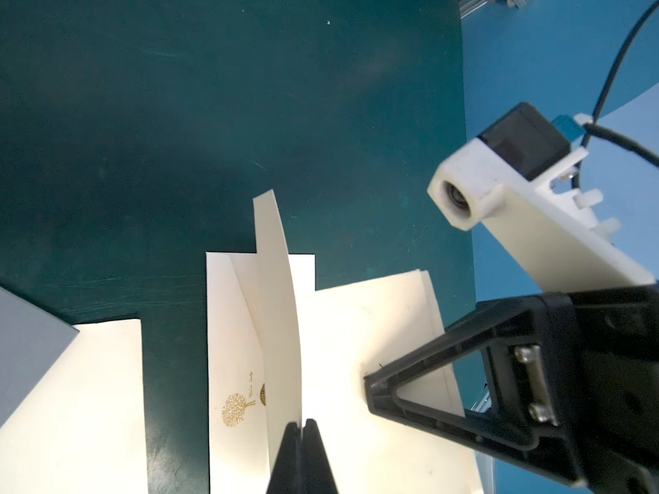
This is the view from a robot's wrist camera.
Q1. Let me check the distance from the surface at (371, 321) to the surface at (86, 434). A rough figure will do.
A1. 0.18 metres

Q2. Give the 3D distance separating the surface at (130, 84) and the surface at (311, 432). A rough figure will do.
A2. 0.21 metres

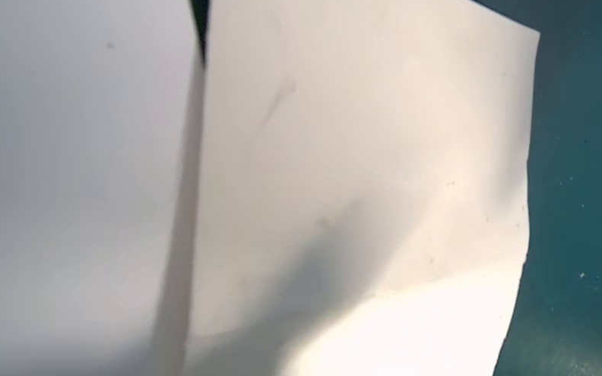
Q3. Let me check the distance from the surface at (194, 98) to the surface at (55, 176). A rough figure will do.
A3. 0.02 metres

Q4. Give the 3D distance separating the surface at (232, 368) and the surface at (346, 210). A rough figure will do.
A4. 0.03 metres

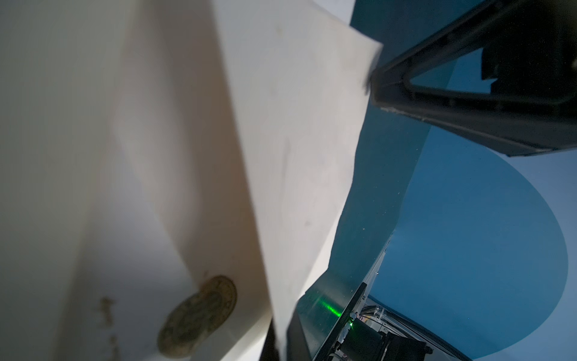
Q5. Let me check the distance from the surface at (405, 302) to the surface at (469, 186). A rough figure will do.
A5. 0.39 metres

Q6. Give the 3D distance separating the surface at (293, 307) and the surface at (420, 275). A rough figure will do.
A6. 0.57 metres

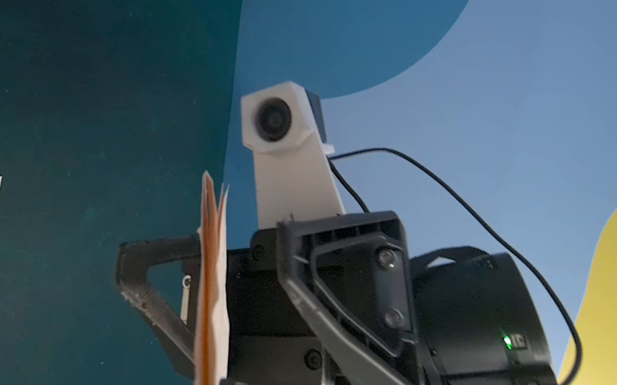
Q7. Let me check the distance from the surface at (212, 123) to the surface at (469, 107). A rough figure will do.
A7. 0.34 metres

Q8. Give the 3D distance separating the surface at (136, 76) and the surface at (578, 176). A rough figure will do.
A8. 0.54 metres

